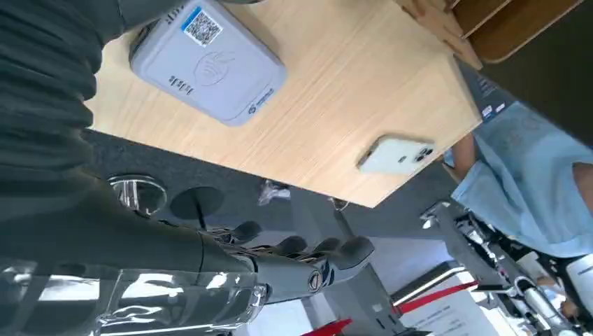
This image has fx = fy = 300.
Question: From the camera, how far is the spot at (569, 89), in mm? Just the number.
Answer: 276

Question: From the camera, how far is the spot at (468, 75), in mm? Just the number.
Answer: 447

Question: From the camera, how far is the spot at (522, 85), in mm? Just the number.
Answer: 309

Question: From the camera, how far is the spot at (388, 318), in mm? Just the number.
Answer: 1344

